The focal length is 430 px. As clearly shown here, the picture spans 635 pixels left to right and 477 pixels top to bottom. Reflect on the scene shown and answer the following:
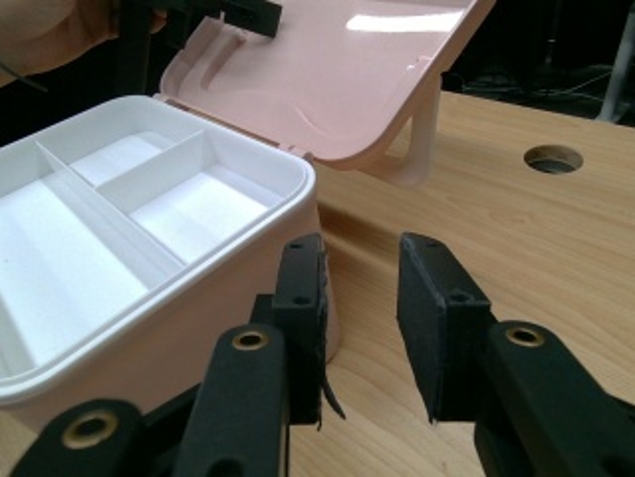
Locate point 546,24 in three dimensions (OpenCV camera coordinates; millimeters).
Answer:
(990, -923, 1832)

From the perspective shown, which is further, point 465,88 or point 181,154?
point 465,88

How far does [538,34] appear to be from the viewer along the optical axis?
1802mm

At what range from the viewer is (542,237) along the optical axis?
12.81 inches

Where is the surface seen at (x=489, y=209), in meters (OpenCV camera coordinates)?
(0.144, -0.024, 0.358)

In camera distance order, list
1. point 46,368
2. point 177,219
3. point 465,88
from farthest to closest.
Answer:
point 465,88, point 177,219, point 46,368

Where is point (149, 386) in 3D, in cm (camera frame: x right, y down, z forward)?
(-6.9, 6.1, 17.9)

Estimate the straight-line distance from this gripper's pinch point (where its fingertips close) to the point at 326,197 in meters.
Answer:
0.301

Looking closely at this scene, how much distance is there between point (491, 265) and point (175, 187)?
0.225 m

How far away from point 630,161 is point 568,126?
0.255 feet

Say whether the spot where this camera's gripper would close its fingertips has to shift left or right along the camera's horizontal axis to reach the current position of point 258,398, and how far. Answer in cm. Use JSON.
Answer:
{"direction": "left", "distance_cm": 1.8}

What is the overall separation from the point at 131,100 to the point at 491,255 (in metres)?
0.292

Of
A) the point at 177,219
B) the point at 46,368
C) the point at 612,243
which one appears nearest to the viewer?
the point at 46,368

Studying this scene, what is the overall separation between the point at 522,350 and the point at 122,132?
333 millimetres

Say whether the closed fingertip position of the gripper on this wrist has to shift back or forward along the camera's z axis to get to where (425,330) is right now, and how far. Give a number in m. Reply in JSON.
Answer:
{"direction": "back", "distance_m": 0.031}

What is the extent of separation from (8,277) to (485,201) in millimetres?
340

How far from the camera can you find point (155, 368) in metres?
0.177

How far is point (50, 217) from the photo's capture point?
0.867ft

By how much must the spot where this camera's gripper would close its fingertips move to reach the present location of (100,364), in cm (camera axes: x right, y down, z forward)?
(-8.8, 3.9, 4.2)

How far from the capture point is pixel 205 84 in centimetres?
33.4

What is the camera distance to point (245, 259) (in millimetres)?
183

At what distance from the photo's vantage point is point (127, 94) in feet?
1.149

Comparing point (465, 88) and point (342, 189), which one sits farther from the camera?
point (465, 88)

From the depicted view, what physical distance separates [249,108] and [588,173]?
29.5 centimetres

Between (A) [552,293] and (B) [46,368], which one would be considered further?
(A) [552,293]

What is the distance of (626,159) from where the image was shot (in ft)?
1.238

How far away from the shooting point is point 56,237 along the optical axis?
247 mm
